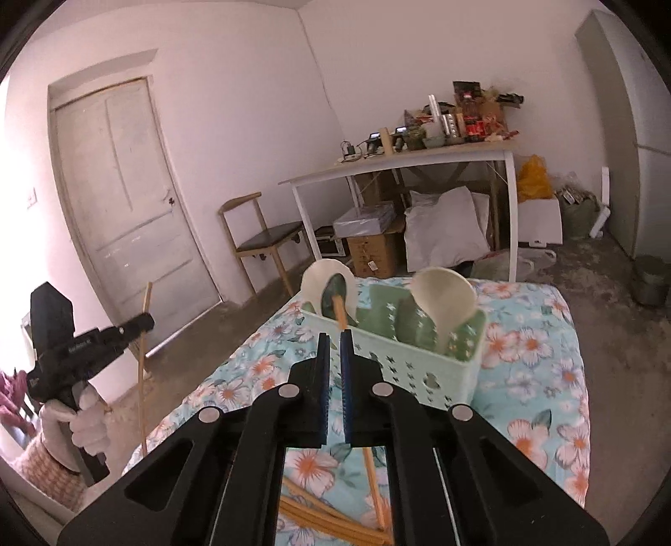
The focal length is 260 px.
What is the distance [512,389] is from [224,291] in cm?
192.7

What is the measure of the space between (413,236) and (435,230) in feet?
0.467

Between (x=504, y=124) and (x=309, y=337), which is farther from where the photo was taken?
(x=504, y=124)

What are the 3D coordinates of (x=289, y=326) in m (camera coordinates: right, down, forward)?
(-0.081, 0.092, 0.481)

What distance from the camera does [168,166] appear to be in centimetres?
145.0

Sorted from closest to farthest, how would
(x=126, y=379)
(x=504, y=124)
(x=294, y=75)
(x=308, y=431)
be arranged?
(x=308, y=431) → (x=126, y=379) → (x=504, y=124) → (x=294, y=75)

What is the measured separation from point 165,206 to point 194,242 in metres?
0.362

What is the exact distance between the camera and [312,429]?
0.066m

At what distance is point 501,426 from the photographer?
7.70 inches

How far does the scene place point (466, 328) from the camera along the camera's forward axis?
19.4 cm

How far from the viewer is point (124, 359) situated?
3.784 feet

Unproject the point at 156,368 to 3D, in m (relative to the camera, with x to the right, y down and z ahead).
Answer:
(-1.137, 0.584, 1.312)

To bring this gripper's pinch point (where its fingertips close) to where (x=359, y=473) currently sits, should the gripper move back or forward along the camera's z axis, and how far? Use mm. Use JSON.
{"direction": "forward", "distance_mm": 80}

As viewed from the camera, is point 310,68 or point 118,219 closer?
point 118,219

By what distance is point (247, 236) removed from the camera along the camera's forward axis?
1.797m

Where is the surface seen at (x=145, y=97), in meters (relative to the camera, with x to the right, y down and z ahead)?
(-1.373, -1.325, 1.159)

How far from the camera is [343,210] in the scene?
2512 mm

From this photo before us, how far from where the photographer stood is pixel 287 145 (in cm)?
199.6

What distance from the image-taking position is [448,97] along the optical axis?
1.547m

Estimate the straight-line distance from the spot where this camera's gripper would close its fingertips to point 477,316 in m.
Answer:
0.130

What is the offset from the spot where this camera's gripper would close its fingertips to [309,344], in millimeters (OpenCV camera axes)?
(-38, 70, 273)

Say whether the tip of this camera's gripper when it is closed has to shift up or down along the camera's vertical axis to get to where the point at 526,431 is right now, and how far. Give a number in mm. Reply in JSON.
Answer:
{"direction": "down", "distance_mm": 123}

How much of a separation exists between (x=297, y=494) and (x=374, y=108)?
102.21 inches

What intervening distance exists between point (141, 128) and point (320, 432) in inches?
82.61

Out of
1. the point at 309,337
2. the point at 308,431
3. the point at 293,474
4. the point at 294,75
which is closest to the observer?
the point at 308,431

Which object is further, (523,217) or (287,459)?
(523,217)

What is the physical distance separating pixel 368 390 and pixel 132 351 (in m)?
1.762
